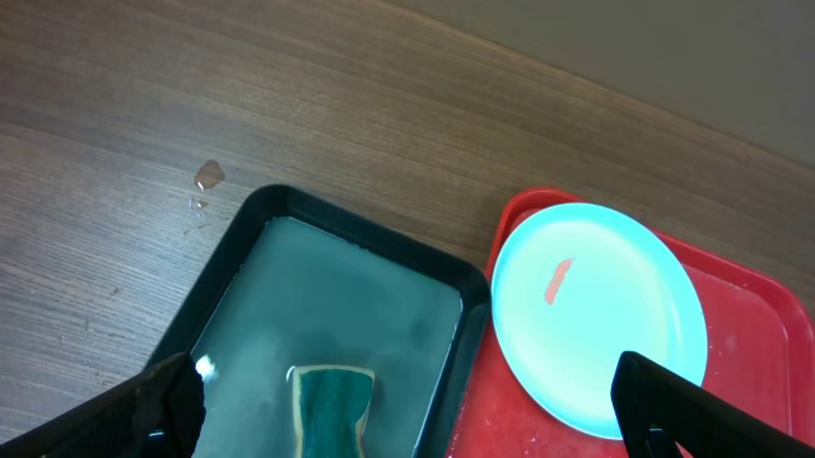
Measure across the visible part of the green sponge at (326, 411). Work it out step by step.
True span ≈ 4.8 cm
Edges: (293, 411), (367, 411)
Apparent span = 367 - 293 = 74 px
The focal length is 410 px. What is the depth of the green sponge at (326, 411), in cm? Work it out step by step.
Depth = focal length × true span / apparent span = 410 × 4.8 / 74 = 26.6 cm
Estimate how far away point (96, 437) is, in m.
0.065
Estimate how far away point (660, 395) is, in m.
0.077
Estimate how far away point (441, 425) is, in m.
0.280
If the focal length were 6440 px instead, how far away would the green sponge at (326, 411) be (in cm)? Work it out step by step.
Depth = focal length × true span / apparent span = 6440 × 4.8 / 74 = 417.7 cm
